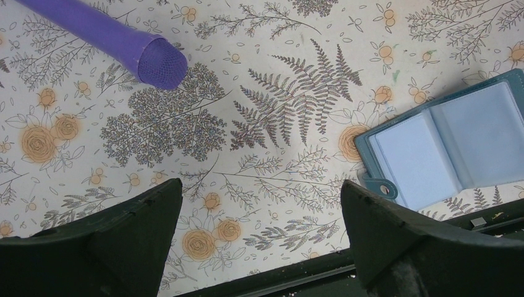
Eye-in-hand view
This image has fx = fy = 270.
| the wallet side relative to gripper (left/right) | right |
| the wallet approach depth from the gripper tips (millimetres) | 95 |
